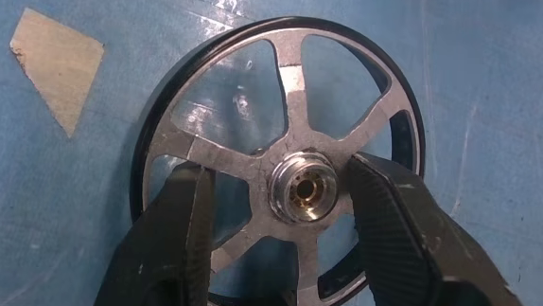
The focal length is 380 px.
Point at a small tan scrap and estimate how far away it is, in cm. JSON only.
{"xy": [56, 74], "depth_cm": 10.5}
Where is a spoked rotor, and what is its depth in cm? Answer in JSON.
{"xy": [292, 83], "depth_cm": 9.9}
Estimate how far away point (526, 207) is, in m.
0.158
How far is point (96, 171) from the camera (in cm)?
10.5
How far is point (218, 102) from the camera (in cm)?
11.6
